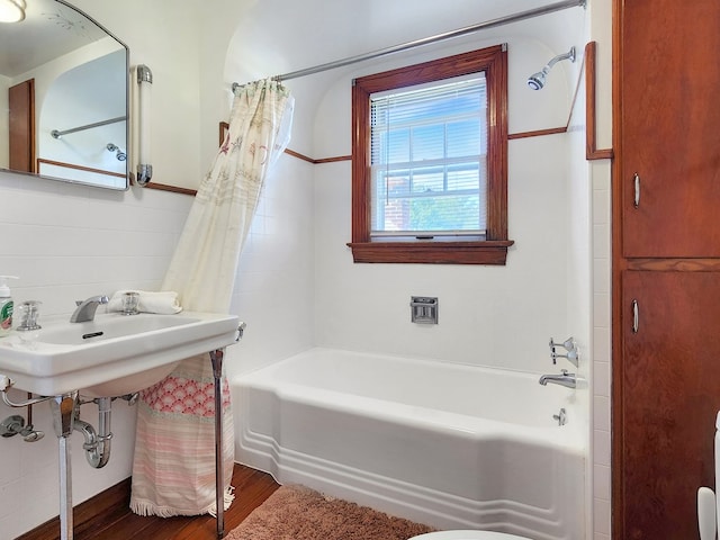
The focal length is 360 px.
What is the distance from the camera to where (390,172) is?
2.40 meters

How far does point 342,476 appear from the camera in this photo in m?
1.55

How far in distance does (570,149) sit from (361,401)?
59.3 inches

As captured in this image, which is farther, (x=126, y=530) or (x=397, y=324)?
(x=397, y=324)

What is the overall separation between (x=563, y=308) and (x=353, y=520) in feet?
4.76

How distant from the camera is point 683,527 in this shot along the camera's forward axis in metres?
1.00

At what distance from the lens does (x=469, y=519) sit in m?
1.34

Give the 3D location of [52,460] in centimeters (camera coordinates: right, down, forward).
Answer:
(-115, 71, 135)

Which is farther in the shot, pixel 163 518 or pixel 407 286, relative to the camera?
pixel 407 286

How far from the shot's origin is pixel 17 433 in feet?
3.76

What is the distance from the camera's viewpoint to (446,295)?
2201mm

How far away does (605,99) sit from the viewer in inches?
42.4

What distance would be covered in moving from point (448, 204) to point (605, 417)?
1443mm

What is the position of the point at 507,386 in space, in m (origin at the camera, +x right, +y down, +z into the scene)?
(0.81, 0.64, 1.98)

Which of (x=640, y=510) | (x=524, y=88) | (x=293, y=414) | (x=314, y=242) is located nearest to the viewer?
(x=640, y=510)

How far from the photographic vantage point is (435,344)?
2.23 metres

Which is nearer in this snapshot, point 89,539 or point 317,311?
point 89,539

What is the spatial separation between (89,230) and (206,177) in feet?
1.67

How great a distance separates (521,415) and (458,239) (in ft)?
3.41

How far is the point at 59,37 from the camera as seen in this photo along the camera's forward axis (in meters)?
1.31

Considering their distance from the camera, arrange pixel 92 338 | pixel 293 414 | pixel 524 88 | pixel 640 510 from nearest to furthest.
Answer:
pixel 640 510
pixel 92 338
pixel 293 414
pixel 524 88

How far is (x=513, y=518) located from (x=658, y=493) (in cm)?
48

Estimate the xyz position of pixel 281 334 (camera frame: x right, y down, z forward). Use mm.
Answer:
(-481, 398, 2230)
